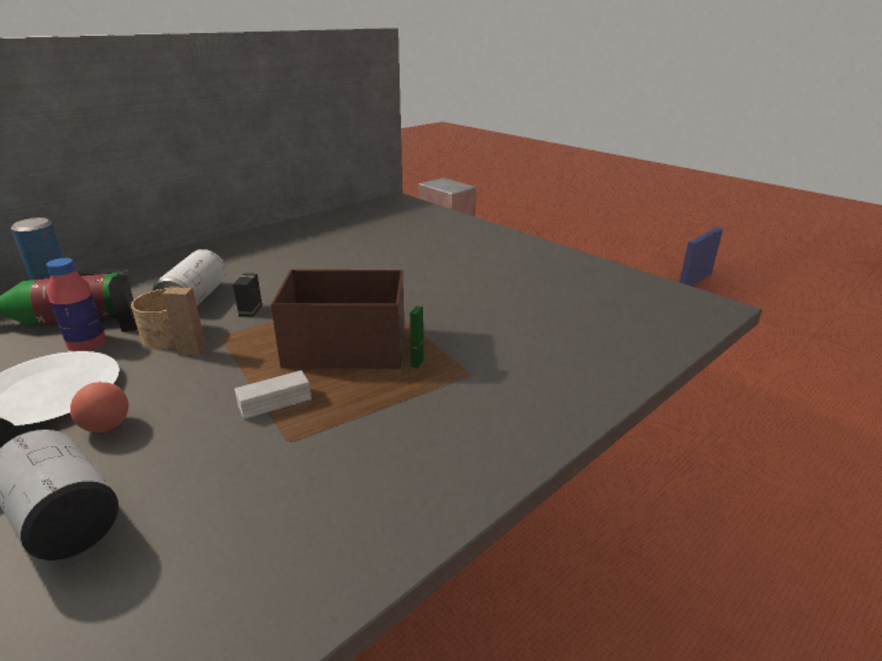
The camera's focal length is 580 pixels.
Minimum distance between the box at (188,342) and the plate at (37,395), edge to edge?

7.3 centimetres

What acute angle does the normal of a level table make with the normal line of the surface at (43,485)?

11 deg

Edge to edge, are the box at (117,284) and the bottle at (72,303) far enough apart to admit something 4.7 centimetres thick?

no

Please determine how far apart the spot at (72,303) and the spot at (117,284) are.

6.5 centimetres

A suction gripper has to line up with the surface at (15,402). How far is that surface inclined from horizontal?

0 deg

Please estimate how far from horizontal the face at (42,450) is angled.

10 deg

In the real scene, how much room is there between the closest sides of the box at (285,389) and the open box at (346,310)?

4.4 centimetres

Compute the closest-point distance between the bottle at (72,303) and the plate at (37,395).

2.1 centimetres

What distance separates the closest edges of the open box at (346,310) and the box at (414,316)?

1.4 centimetres

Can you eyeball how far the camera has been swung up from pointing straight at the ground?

61 deg

